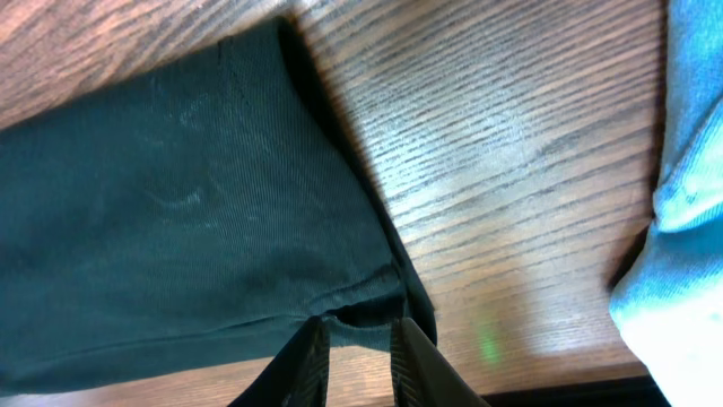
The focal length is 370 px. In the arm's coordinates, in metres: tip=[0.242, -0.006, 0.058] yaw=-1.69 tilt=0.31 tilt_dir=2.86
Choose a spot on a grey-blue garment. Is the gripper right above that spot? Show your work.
Grey-blue garment: at (667, 304)
Spot straight below the gripper: (367, 196)
Gap right in the picture ≈ 0.116 m
Gap up in the picture ≈ -0.032 m
Picture right, in the arm's axes = (cos(yaw), sin(yaw)) = (cos(-1.69), sin(-1.69)) = (-0.119, -0.993)
Picture up, in the arm's axes = (-sin(yaw), cos(yaw)) = (0.993, -0.119)
Move = gap right × picture right + gap up × picture up = 0.116 × (-0.119, -0.993) + (-0.032) × (0.993, -0.119) = (-0.046, -0.111) m
Target = tip + move = (0.242, -0.006) + (-0.046, -0.111) = (0.196, -0.117) m
Length of the move = √((-0.046)² + (-0.111)²) = 0.120 m
Lined up (within 0.02 m)? 0.120 ≥ 0.02, so no
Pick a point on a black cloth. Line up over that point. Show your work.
Black cloth: at (197, 230)
Spot straight below the gripper: (367, 196)
Gap right in the picture ≈ -0.069 m
Gap up in the picture ≈ -0.019 m
Picture right, in the arm's axes = (cos(yaw), sin(yaw)) = (cos(-1.69), sin(-1.69)) = (-0.119, -0.993)
Picture up, in the arm's axes = (-sin(yaw), cos(yaw)) = (0.993, -0.119)
Move = gap right × picture right + gap up × picture up = -0.069 × (-0.119, -0.993) + (-0.019) × (0.993, -0.119) = (-0.011, 0.071) m
Target = tip + move = (0.242, -0.006) + (-0.011, 0.071) = (0.231, 0.065) m
Length of the move = √((-0.011)² + 0.071²) = 0.072 m
Lined up before the move (within 0.02 m)? 0.072 ≥ 0.02, so no
